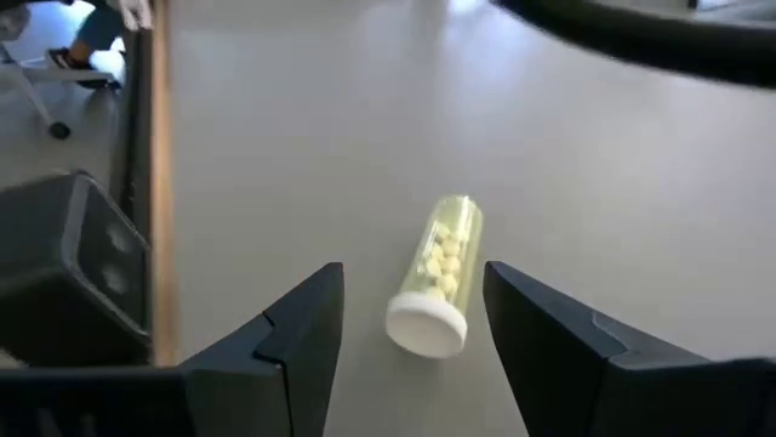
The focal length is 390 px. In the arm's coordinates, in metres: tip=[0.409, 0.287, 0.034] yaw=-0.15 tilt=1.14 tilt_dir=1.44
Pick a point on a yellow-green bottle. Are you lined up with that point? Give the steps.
Yellow-green bottle: at (438, 278)
Going straight down, the gripper lands at: (418, 325)
Offset right in the image ≈ 0.008 m
Offset up in the image ≈ 0.016 m
Image right, in the arm's axes = (cos(yaw), sin(yaw)) = (cos(-0.15), sin(-0.15)) = (0.989, -0.149)
Image up, in the arm's axes = (-sin(yaw), cos(yaw)) = (0.149, 0.989)
Move = offset right * image right + offset up * image up = 0.008 * (0.989, -0.149) + 0.016 * (0.149, 0.989) = (0.010, 0.015) m
New position = tip + move = (0.409, 0.287) + (0.010, 0.015) = (0.419, 0.302) m
Length of the move = sqrt(0.010^2 + 0.015^2) = 0.018 m
Lined up (within 0.02 m)? 0.018 < 0.02, so yes
